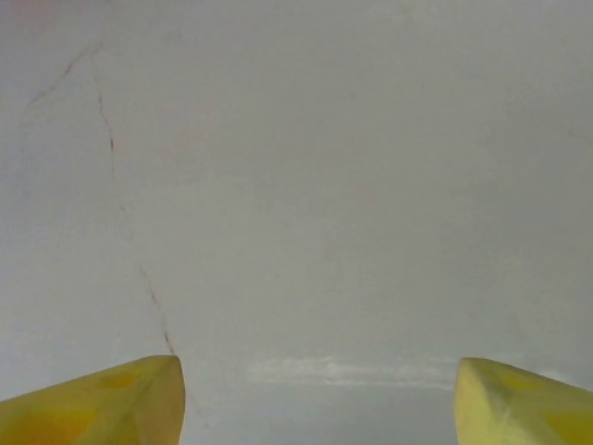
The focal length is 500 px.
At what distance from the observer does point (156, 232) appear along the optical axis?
0.18 m

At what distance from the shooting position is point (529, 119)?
0.391 ft

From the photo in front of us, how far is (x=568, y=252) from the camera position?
120 millimetres

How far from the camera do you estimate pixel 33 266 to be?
20.9 centimetres

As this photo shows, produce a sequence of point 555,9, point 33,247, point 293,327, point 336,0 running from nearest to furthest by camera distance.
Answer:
point 555,9, point 336,0, point 293,327, point 33,247

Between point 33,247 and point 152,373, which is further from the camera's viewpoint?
point 33,247

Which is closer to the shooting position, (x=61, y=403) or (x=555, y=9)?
(x=61, y=403)

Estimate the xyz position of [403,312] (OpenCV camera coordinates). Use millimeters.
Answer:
(30, 25, 141)

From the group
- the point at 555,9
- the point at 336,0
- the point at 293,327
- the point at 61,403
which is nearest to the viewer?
the point at 61,403

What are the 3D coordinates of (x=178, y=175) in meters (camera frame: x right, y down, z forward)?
(-0.040, -0.016, 0.169)

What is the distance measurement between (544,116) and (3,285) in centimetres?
22.0

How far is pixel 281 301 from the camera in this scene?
15.8 cm

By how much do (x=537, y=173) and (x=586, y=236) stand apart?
0.02 meters

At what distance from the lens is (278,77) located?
148mm

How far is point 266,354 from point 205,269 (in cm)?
3.5

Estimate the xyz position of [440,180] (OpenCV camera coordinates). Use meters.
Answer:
(0.038, -0.011, 0.131)

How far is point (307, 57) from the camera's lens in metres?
0.14

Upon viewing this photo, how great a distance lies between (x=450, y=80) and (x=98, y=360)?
166mm

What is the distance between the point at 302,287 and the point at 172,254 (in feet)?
0.16

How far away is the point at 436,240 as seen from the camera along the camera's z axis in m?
0.13

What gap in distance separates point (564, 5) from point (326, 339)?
0.11 metres

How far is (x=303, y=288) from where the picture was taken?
0.15 meters

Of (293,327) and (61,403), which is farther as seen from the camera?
(293,327)
